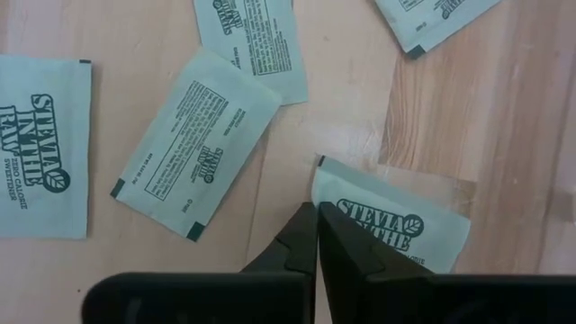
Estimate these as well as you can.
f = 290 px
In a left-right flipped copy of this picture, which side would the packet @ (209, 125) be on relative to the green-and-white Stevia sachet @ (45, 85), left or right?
left
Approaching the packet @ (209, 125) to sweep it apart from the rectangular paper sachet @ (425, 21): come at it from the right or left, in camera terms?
right
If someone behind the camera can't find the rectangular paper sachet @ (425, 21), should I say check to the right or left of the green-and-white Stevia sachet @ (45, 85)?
right
